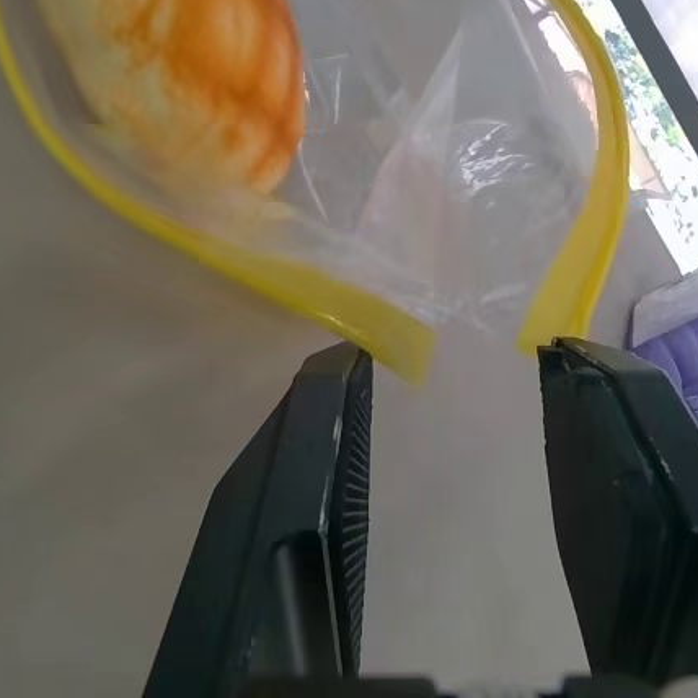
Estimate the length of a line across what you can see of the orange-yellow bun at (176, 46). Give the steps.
Real span: about 4.8 cm
Endpoints: (79, 84), (287, 3)
Apparent span = sqrt((287 - 79)^2 + (84 - 3)^2) = 223 px
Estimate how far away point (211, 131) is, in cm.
13.6
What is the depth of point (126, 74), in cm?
12.7
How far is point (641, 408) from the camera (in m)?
0.070
